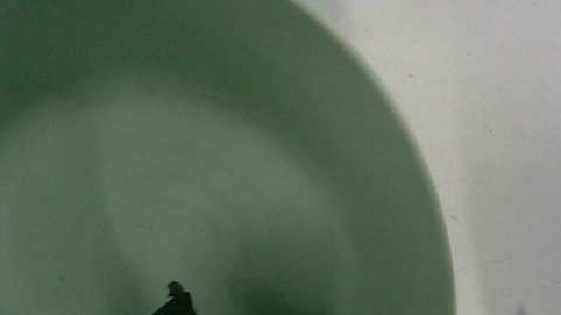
My camera shows the green bowl at column 189, row 173; should I move up or down in this frame to point straight at it?

up

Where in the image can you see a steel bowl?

no steel bowl visible

